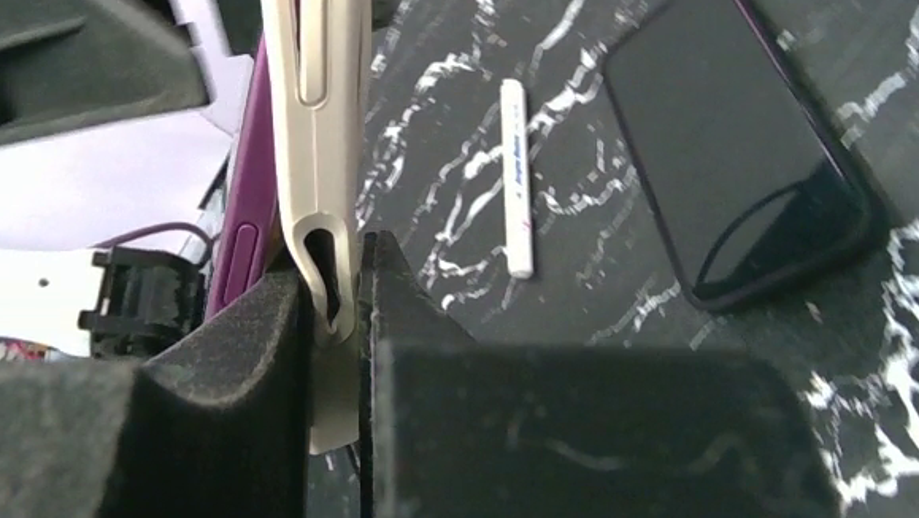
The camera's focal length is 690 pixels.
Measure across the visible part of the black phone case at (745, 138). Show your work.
True span ≈ 7.6 cm
Edge pixels: (647, 203), (812, 95)
Span in the image = √((812 - 647)² + (203 - 95)²) = 197 px
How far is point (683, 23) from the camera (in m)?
0.32
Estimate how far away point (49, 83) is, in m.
0.17
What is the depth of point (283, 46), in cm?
9.1
